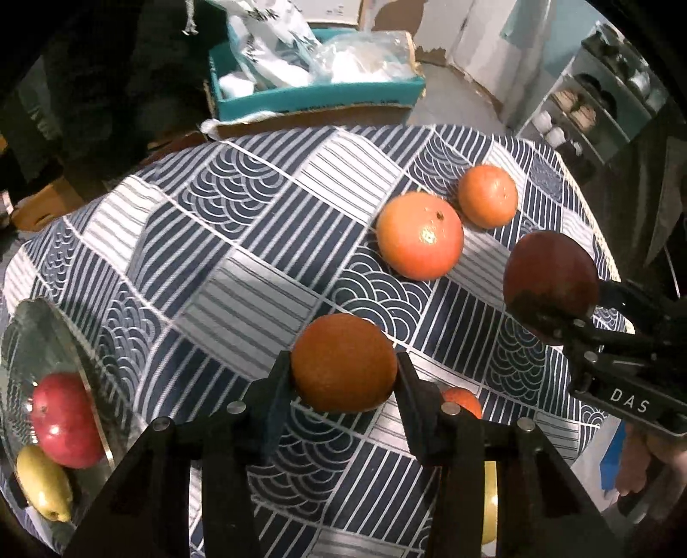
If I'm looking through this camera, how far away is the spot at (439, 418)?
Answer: 7.1cm
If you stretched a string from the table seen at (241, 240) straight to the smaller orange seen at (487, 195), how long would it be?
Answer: 20.6cm
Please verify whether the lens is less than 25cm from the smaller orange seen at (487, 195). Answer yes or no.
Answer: Yes
